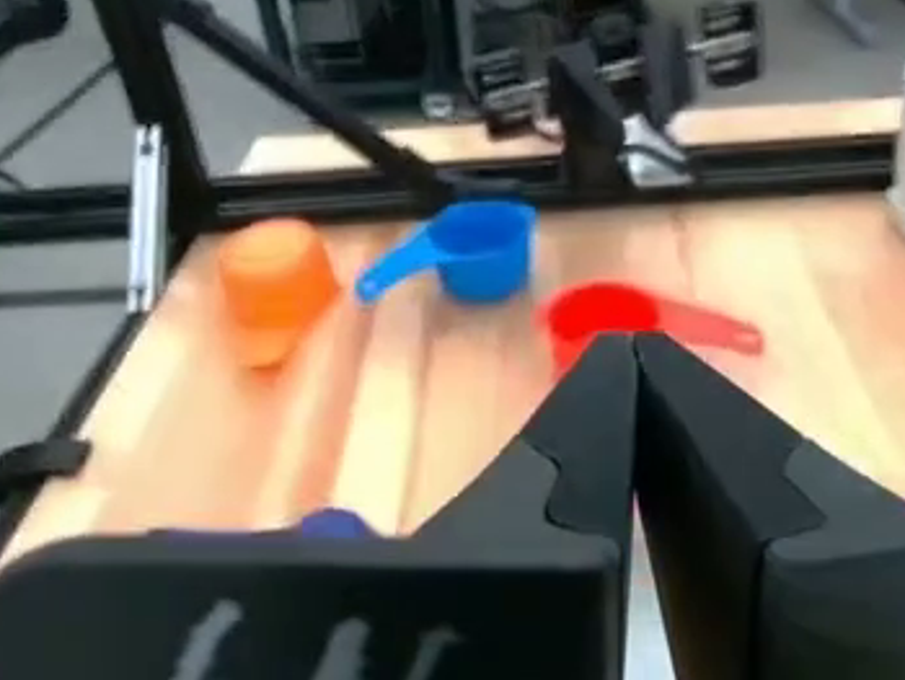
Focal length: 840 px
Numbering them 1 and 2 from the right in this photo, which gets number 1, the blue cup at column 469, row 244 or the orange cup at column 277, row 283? the blue cup
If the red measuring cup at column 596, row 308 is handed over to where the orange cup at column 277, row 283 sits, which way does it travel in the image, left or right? left
